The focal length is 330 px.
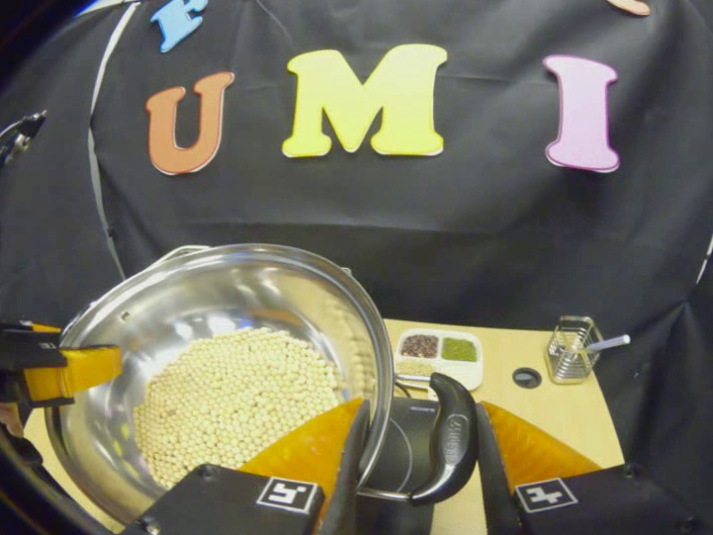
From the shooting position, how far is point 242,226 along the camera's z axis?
79.8 centimetres

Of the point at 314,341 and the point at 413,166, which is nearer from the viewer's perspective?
the point at 314,341

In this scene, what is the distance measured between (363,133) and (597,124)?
0.500 meters

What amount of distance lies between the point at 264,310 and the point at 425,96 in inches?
22.74

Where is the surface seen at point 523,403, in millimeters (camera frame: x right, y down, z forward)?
(255, 246, 406)

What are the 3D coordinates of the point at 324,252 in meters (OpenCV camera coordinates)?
(-0.079, -0.041, 0.784)

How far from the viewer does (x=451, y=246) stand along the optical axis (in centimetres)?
68.3

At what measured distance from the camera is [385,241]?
727mm

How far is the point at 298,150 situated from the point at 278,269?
0.519m

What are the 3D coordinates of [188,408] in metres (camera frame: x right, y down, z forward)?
(-0.140, 0.121, 0.201)

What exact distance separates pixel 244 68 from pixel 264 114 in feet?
0.566

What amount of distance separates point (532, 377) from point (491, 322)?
296 millimetres

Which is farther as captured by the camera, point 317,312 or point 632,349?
point 632,349

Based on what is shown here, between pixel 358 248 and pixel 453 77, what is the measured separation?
0.495 m

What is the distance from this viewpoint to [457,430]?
0.383 ft

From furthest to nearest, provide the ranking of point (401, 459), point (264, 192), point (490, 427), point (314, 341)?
point (264, 192) → point (401, 459) → point (314, 341) → point (490, 427)

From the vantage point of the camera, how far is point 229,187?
752mm

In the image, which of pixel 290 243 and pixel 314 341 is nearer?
pixel 314 341

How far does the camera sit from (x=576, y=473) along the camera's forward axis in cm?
5.8

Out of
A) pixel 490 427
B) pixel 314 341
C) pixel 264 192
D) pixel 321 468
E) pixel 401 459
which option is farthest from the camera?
pixel 264 192

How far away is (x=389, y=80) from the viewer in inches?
22.30

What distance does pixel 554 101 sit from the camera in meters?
0.464

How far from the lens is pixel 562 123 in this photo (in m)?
0.471
